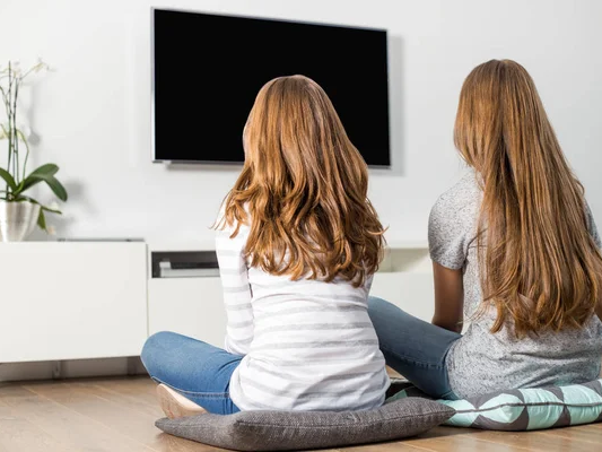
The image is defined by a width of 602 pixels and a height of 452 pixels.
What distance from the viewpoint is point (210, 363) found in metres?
1.95

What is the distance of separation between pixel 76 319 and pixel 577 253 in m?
2.14

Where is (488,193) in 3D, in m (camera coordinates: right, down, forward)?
(0.43, -0.07, 2.00)

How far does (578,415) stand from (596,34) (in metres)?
3.54

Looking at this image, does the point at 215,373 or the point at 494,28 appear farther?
the point at 494,28

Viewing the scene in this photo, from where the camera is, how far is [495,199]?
6.54 feet

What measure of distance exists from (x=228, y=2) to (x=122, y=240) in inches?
49.6

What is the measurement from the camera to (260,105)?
1884mm

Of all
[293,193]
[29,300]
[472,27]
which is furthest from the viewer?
[472,27]

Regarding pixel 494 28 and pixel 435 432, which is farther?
pixel 494 28

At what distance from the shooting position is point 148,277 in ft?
11.8

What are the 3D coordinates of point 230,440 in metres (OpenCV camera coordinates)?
(-0.14, 0.43, 1.77)

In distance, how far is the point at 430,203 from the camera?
4.49m

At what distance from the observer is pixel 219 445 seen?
185cm

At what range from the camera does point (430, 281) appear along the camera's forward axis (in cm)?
400

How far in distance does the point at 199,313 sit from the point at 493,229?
1.93 meters

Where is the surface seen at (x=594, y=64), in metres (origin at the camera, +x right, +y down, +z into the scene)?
(1.70, -0.93, 5.04)

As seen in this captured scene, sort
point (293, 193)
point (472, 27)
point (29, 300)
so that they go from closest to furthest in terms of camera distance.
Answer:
point (293, 193) < point (29, 300) < point (472, 27)

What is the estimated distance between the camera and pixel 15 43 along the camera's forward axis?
378 cm

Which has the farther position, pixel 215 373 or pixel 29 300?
pixel 29 300

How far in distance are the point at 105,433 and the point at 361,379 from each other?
75 centimetres

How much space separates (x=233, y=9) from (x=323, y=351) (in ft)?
8.91

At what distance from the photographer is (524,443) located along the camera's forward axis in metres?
1.88
